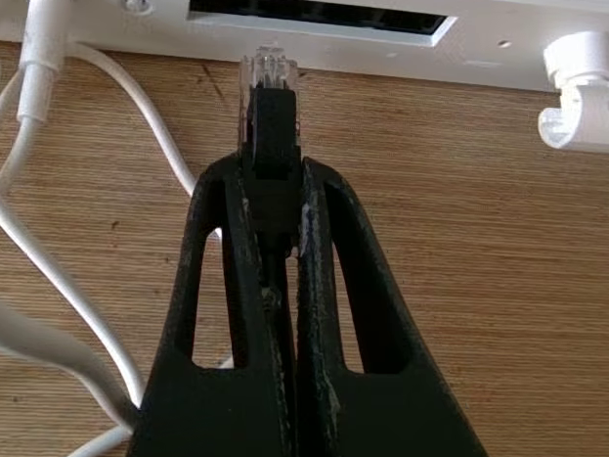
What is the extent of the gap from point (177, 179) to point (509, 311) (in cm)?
8.2

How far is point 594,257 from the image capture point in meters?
0.163

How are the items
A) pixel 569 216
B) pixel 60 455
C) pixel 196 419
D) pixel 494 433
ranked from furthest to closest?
pixel 569 216 → pixel 494 433 → pixel 60 455 → pixel 196 419

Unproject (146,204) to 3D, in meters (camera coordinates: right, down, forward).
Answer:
(-0.036, -0.006, 0.138)

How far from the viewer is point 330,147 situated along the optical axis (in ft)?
0.504

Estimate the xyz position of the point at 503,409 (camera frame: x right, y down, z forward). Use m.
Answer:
(0.042, 0.039, 0.145)

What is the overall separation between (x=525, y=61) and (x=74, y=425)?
0.133 metres

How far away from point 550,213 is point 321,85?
0.212 ft

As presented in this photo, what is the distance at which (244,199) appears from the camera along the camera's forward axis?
0.111 m

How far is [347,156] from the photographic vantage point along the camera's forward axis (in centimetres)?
15.4

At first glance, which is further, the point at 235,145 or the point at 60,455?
the point at 235,145

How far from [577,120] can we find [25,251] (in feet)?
0.399

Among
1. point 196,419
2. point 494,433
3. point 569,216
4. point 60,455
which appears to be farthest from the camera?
point 569,216

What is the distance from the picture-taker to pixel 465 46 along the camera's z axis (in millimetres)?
152

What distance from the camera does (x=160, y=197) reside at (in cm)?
14.0

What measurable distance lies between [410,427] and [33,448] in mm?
79

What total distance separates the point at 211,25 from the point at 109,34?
0.024m

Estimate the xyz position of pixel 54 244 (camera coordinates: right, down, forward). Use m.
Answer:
(-0.055, 0.003, 0.130)

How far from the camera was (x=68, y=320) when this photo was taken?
126mm

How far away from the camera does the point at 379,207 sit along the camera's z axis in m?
0.153

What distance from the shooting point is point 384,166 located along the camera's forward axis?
15.6cm

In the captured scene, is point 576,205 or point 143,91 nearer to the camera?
point 143,91

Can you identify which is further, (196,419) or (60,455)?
(60,455)
